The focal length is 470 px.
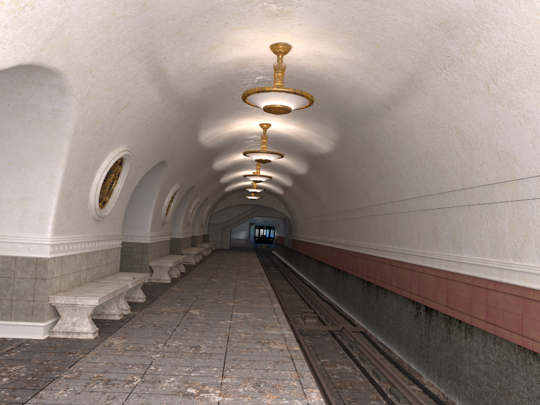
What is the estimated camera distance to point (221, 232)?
105 ft

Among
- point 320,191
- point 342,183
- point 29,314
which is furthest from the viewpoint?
point 320,191

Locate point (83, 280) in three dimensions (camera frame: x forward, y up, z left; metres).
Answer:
(6.96, -1.17, 2.78)

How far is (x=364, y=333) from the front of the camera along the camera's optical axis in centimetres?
1151

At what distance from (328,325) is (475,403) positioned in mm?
6340

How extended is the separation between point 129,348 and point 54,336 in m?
1.06

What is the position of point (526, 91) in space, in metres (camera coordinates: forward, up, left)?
(4.52, 1.07, -2.47)

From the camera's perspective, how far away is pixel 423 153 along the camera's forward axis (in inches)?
289

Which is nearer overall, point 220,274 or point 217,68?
point 217,68

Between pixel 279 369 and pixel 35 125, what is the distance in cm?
386

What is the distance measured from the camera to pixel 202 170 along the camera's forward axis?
595 inches

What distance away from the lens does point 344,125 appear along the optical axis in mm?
9281

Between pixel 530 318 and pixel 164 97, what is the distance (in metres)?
5.69

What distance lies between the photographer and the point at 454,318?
7.27m

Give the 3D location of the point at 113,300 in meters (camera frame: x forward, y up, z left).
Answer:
(7.04, -1.48, 2.35)

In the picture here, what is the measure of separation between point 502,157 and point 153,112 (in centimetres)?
501

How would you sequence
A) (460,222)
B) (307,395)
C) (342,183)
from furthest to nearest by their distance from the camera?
(342,183), (460,222), (307,395)

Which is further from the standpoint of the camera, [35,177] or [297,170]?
[297,170]

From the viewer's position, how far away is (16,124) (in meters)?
5.33

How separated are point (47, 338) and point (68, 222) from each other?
1505mm

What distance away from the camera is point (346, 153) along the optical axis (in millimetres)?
10804

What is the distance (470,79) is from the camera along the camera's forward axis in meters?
5.12

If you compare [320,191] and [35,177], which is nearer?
[35,177]
